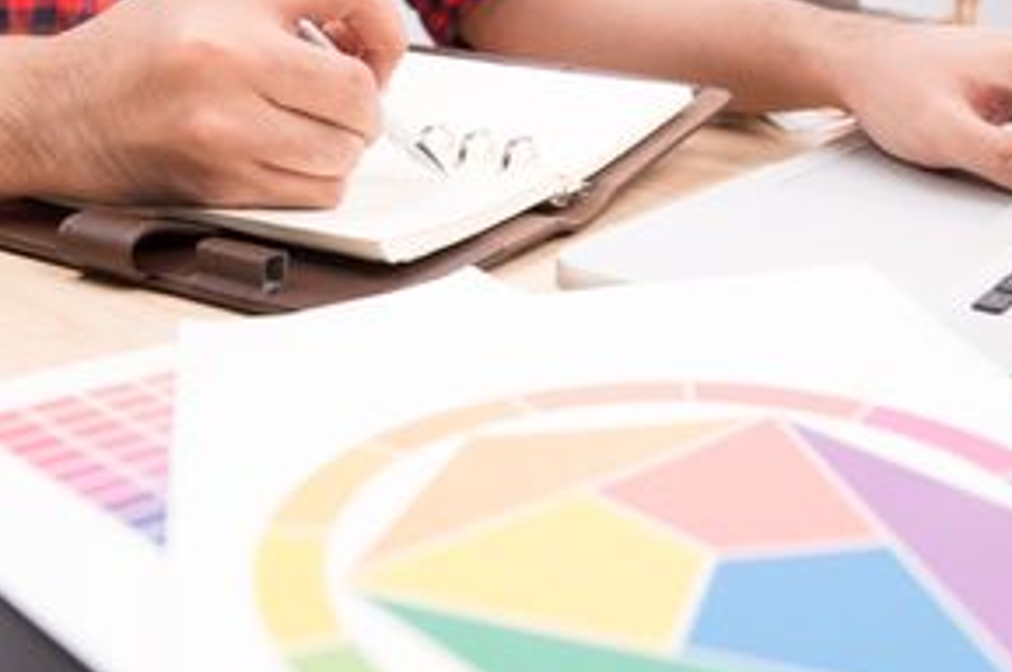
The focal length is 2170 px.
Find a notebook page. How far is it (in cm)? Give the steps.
Location: (484, 141)
Edges: (176, 215), (684, 85)
Apparent size = sqrt((684 - 176)^2 + (215 - 85)^2) = 524 px
Real size: about 17.8 cm
Depth = focal length * real size / apparent size = 2170 * 17.8 / 524 = 73.7 cm
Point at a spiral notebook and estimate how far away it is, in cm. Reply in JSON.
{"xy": [393, 197], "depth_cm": 67.4}
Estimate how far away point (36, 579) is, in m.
0.43
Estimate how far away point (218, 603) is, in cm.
40.3
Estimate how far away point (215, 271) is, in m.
0.61
